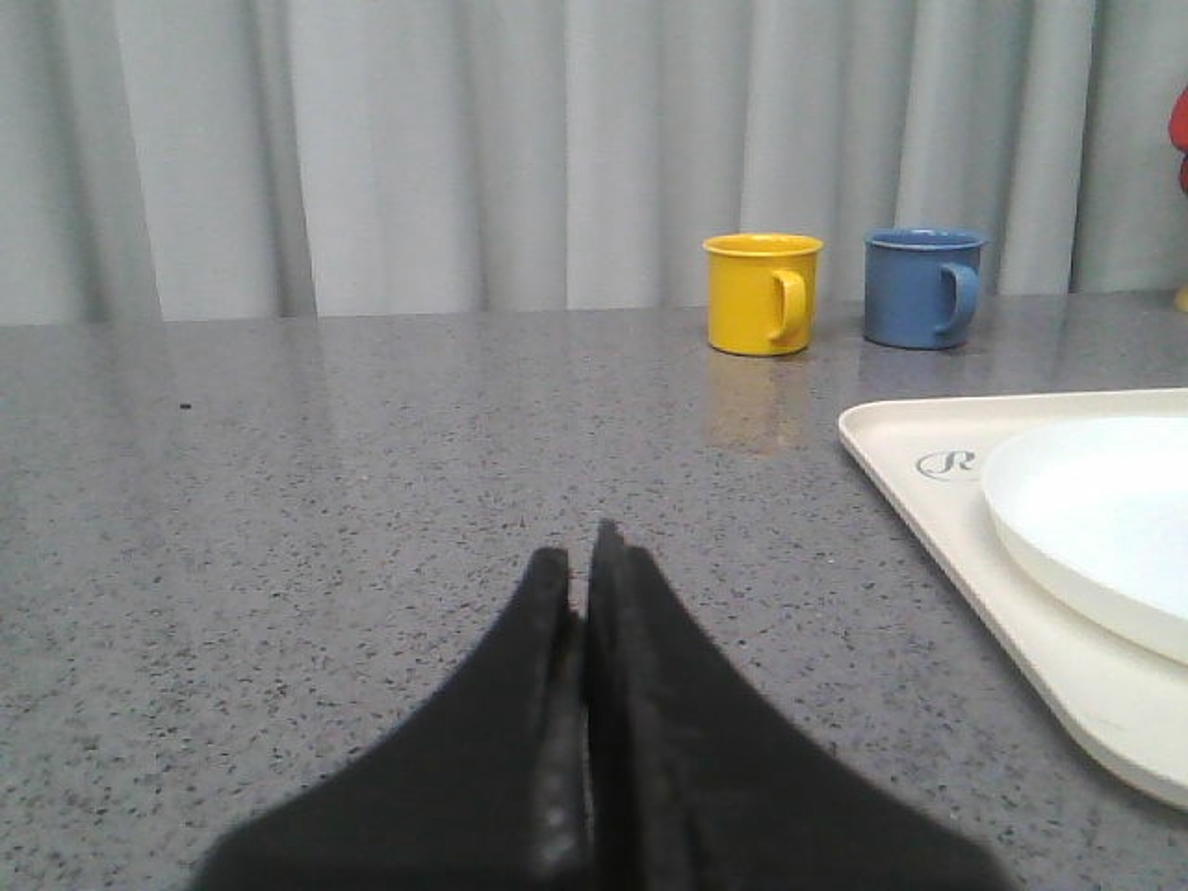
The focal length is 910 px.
the blue mug span across:
72 mm.
